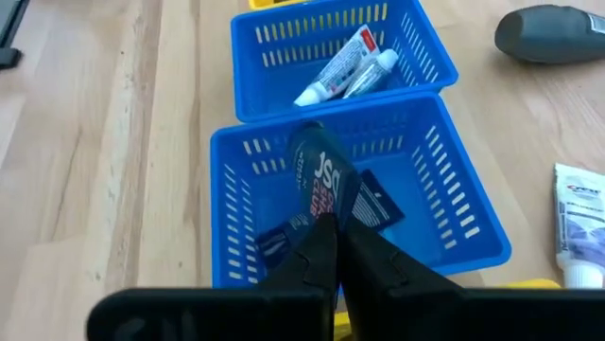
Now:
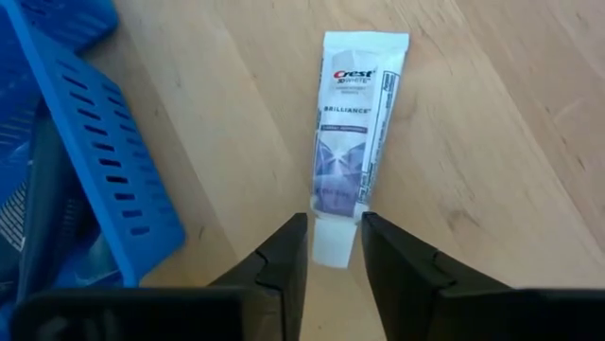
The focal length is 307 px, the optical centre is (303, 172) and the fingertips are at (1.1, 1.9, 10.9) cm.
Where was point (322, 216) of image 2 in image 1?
[581, 263]
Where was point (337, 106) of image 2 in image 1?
[577, 203]
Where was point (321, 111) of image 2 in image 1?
[564, 203]
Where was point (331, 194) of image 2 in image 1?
[592, 251]
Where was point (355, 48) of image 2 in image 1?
[582, 176]
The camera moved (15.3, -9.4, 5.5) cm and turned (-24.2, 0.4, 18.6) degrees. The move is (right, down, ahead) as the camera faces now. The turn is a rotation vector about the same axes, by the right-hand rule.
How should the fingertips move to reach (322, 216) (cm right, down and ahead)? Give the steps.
Same point in image 1: (581, 263)
Lens distortion: small
Corrected for the turn = (581, 263) rotated by (24.2, -0.4, -18.6) degrees = (578, 38)
Disparity in x = 578 − 322 = 256 px
Pixels from centre = 578 − 303 = 275 px
Depth = (focal length × move right − pixels from centre × move ahead) ÷ disparity = (307 × 15.3 − 275 × 5.5) ÷ 256 = (4697.1 − 1512.5) ÷ 256 = 3184.6 ÷ 256 = 12.4 cm
Right of the camera = (x − centre x) × depth ÷ focal length = (322 − 303) × 12.4 ÷ 307 = 0.8 cm
Down from the camera = (y − centre y) × depth ÷ focal length = (216 − 172) × 12.4 ÷ 307 = 1.8 cm
Offset = (right, down, depth) − fingertips = (0.8, 1.8, 12.4) − (1.1, 1.9, 10.9) = (-0.3, -0.1, 1.5) cm
If I closed now, would that point be between the fingertips? maybe
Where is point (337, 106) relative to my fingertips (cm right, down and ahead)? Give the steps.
Same point in image 1: (577, 203)
Lens distortion: small
Corrected for the turn = (577, 203) rotated by (24.2, -0.4, -18.6) degrees = (577, -30)
Disparity in x = 577 − 337 = 240 px
Pixels from centre = 577 − 303 = 274 px
Depth = (focal length × move right − pixels from centre × move ahead) ÷ disparity = (307 × 15.3 − 274 × 5.5) ÷ 240 = (4697.1 − 1507) ÷ 240 = 3190.1 ÷ 240 = 13.3 cm
Right of the camera = (x − centre x) × depth ÷ focal length = (337 − 303) × 13.3 ÷ 307 = 1.5 cm
Down from the camera = (y − centre y) × depth ÷ focal length = (106 − 172) × 13.3 ÷ 307 = -2.9 cm
Offset = (right, down, depth) − fingertips = (1.5, -2.9, 13.3) − (1.1, 1.9, 10.9) = (0.4, -4.8, 2.4) cm
If I closed now, would that point be between the fingertips? no
